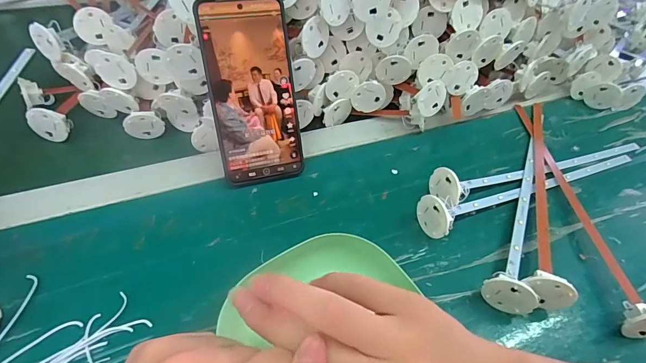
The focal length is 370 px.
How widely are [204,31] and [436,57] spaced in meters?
0.23

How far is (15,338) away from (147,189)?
0.480 feet

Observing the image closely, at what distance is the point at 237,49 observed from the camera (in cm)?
32.2

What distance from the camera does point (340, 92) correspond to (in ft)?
1.35

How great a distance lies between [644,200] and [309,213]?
1.170 feet

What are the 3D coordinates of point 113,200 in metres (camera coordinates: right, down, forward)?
(-0.193, 0.017, 0.336)

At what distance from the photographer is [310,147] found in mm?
401

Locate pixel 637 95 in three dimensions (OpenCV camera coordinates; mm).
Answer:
(407, -111, 479)

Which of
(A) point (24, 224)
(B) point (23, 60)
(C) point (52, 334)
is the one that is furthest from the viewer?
(B) point (23, 60)

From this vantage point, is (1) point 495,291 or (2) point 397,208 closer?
(1) point 495,291

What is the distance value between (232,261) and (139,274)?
72 millimetres

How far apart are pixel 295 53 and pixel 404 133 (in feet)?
0.51

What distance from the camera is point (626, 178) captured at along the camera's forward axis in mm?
411

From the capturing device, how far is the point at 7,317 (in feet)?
0.84

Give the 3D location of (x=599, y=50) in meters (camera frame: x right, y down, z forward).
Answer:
(0.371, -0.176, 0.497)

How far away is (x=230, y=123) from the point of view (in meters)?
0.34

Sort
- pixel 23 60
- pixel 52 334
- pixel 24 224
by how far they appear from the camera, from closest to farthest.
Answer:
pixel 52 334 → pixel 24 224 → pixel 23 60

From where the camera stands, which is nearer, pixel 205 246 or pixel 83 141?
pixel 205 246

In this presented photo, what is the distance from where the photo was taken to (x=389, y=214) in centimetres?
35.6

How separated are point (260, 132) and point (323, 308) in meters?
0.21

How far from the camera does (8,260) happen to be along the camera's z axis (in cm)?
28.7

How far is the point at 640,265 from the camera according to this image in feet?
1.13

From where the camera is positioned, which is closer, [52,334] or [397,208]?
[52,334]
